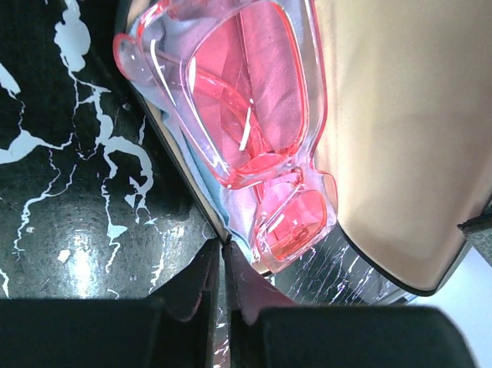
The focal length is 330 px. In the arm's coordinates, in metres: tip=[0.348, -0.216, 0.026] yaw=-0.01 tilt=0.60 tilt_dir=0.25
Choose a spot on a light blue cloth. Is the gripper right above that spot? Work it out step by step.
Light blue cloth: pixel (237, 220)
Where the gripper would land: (211, 234)
Gap right in the picture ≈ 0.004 m
Gap up in the picture ≈ 0.020 m
Picture right, in the arm's axes = (cos(yaw), sin(yaw)) = (cos(-0.01), sin(-0.01)) = (1.000, -0.010)
Picture up, in the arm's axes = (-sin(yaw), cos(yaw)) = (0.010, 1.000)
Move = gap right * picture right + gap up * picture up = 0.004 * (1.000, -0.010) + 0.020 * (0.010, 1.000) = (0.004, 0.020) m
Goal = tip + move = (0.348, -0.216) + (0.004, 0.020) = (0.352, -0.196) m
Length of the move = sqrt(0.004^2 + 0.020^2) = 0.02040 m
Lined up (within 0.02 m)? 0.02040 >= 0.02, so no
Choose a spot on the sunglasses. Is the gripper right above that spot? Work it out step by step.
Sunglasses: pixel (246, 142)
Where the gripper would land: (211, 234)
Gap right in the picture ≈ 0.007 m
Gap up in the picture ≈ 0.054 m
Picture right, in the arm's axes = (cos(yaw), sin(yaw)) = (cos(-0.01), sin(-0.01)) = (1.000, -0.010)
Picture up, in the arm's axes = (-sin(yaw), cos(yaw)) = (0.010, 1.000)
Move = gap right * picture right + gap up * picture up = 0.007 * (1.000, -0.010) + 0.054 * (0.010, 1.000) = (0.008, 0.054) m
Goal = tip + move = (0.348, -0.216) + (0.008, 0.054) = (0.356, -0.162) m
Length of the move = sqrt(0.008^2 + 0.054^2) = 0.055 m
Lined up (within 0.02 m)? 0.055 >= 0.02, so no
